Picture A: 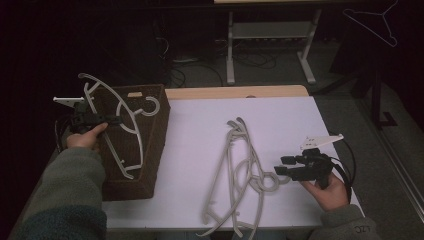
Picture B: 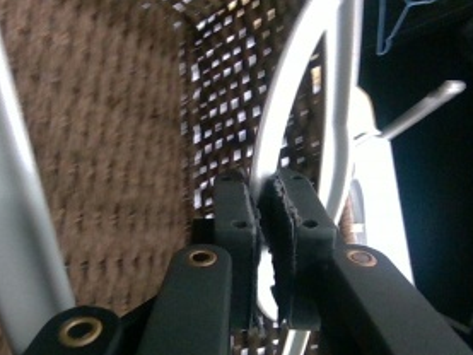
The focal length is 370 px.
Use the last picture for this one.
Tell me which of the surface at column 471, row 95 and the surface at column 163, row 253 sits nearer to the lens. the surface at column 163, row 253
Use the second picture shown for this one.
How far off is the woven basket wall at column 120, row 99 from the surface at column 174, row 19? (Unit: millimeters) roughly 94 millimetres
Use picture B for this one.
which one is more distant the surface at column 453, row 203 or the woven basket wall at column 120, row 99 the surface at column 453, row 203
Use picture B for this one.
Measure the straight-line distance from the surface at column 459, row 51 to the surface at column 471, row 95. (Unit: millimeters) roughly 189 millimetres
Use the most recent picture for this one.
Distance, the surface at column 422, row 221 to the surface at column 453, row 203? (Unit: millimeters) roughly 126 millimetres
